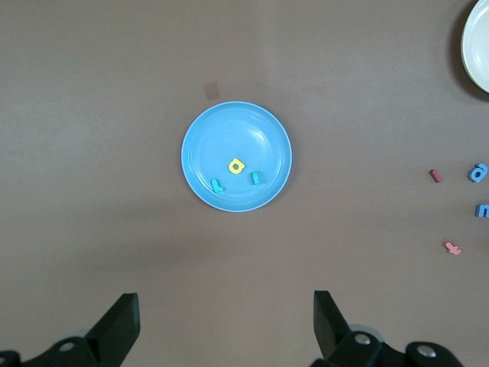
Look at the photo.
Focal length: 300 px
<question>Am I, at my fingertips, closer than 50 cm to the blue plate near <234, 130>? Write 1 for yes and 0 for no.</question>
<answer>1</answer>
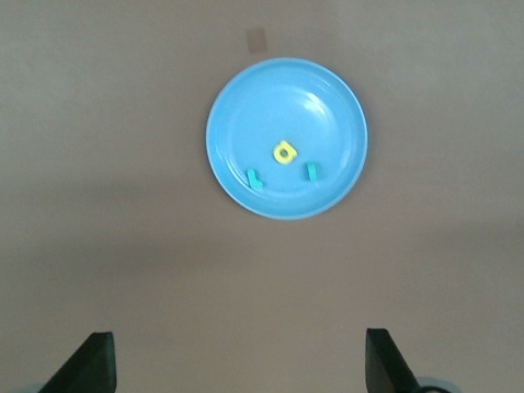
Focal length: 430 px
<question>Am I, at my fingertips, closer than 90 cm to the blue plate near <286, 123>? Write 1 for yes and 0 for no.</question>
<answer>1</answer>
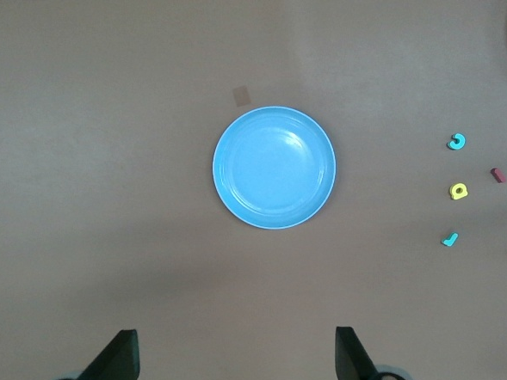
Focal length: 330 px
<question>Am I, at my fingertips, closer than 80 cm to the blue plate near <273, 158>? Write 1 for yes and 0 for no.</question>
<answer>1</answer>
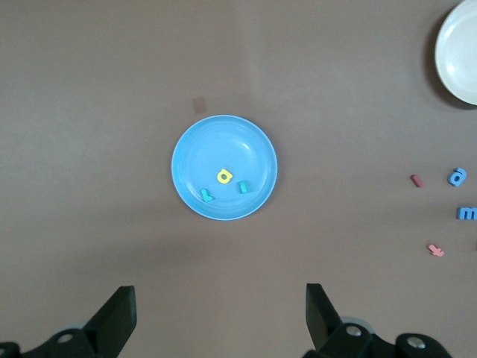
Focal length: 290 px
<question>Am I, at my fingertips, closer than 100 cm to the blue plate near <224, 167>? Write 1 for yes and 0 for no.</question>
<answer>1</answer>
